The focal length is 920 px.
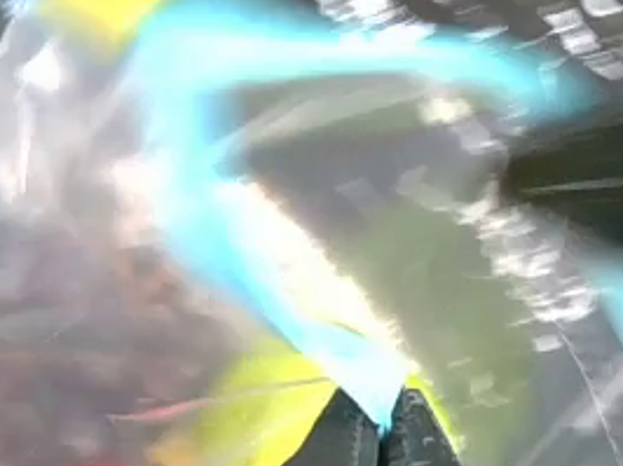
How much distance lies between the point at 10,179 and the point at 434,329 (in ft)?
0.69

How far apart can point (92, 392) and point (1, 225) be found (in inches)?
3.03

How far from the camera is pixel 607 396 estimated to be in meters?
0.49

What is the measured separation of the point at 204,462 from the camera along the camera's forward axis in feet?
1.30

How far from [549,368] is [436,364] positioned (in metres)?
0.07

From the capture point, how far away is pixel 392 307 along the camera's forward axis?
0.45 metres

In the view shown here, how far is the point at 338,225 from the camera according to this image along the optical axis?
17.67 inches

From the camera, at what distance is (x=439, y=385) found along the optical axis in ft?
1.49

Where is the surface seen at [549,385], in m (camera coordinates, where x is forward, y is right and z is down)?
(0.483, 0.129, 0.083)

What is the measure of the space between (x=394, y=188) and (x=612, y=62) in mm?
179

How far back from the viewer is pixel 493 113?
0.50 metres

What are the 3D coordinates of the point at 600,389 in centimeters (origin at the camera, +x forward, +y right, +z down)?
(49.5, 16.2, 8.8)

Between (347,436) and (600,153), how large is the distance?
4.07 inches

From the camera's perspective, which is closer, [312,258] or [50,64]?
[50,64]

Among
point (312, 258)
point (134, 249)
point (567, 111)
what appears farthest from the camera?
point (312, 258)

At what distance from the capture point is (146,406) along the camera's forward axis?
39.0 cm

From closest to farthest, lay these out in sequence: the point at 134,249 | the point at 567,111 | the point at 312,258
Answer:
the point at 567,111 < the point at 134,249 < the point at 312,258

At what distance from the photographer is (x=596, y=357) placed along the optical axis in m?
0.50

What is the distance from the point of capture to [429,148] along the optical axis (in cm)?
47.8

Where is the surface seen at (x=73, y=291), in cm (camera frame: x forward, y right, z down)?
(38.7, -9.7, 2.5)

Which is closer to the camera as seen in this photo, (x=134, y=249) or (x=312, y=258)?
(x=134, y=249)

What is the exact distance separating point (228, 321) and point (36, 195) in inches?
3.80
